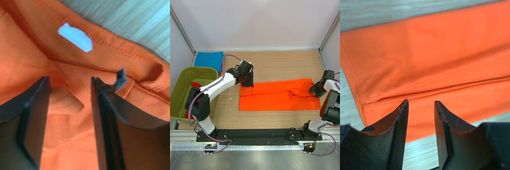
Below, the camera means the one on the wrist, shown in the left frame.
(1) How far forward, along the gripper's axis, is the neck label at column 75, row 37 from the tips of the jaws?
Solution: 1.8 centimetres
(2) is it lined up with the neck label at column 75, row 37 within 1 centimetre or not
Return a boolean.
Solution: false
